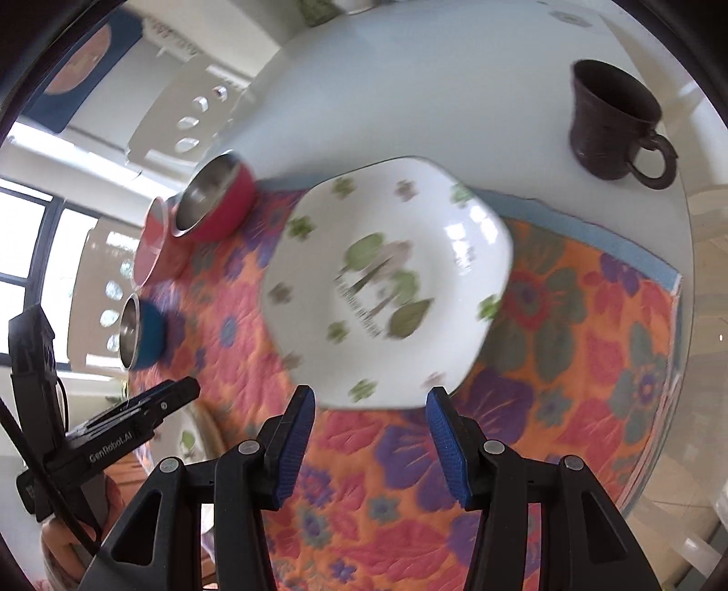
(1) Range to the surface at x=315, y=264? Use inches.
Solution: 9.4
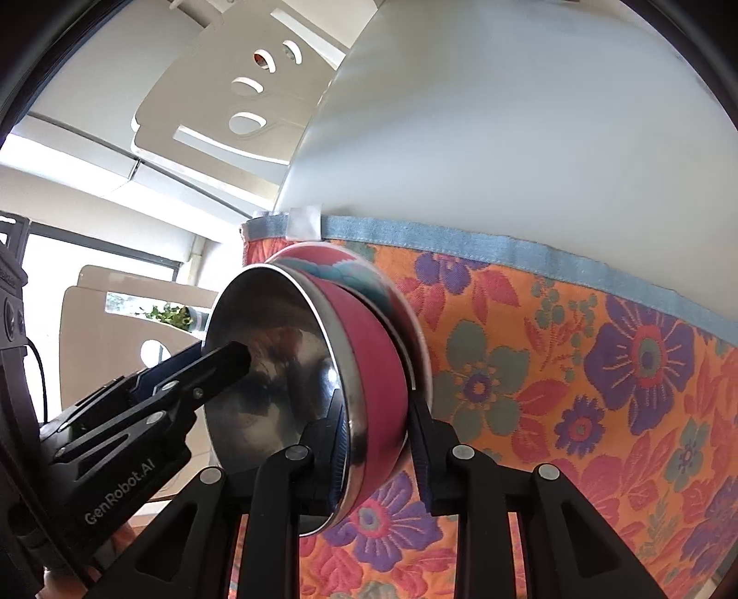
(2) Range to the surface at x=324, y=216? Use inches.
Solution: 8.2
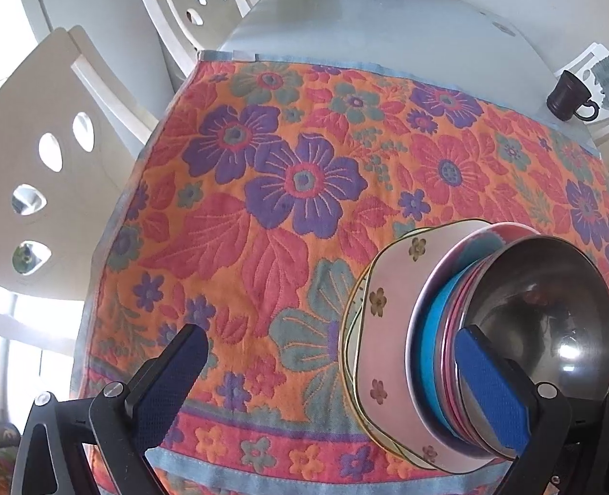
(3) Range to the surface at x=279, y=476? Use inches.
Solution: 6.6
